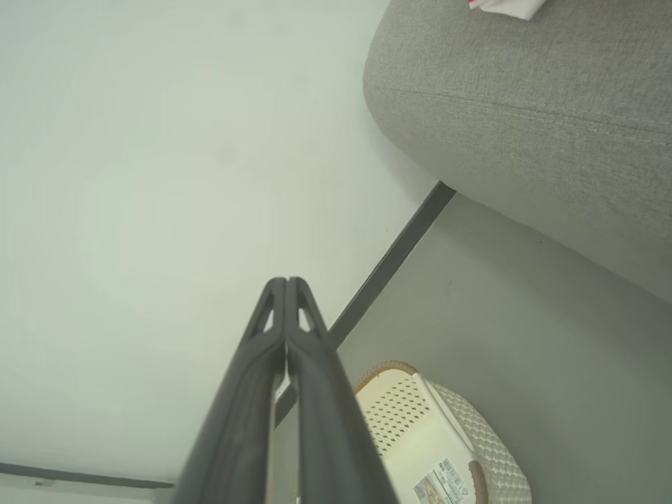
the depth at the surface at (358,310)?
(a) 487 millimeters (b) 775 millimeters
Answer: (b) 775 millimeters
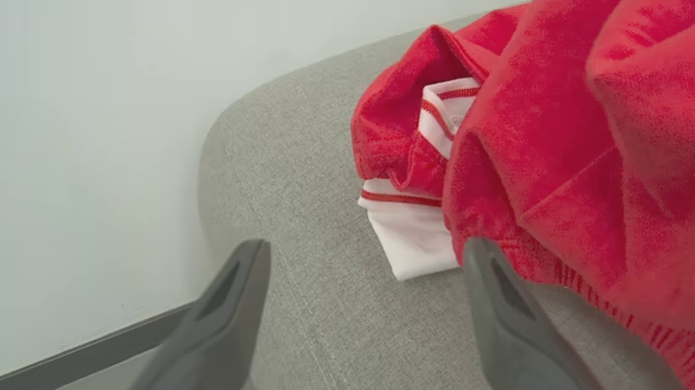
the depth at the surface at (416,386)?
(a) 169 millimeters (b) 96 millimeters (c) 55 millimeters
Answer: (a) 169 millimeters
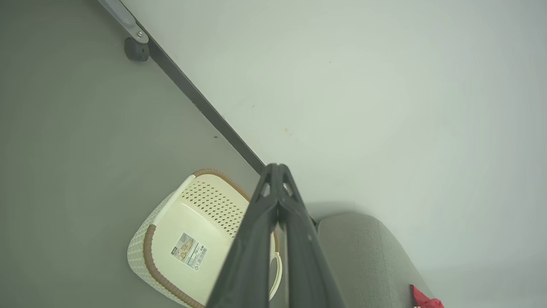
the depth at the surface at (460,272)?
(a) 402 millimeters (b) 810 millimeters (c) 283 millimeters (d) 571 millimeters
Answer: (b) 810 millimeters
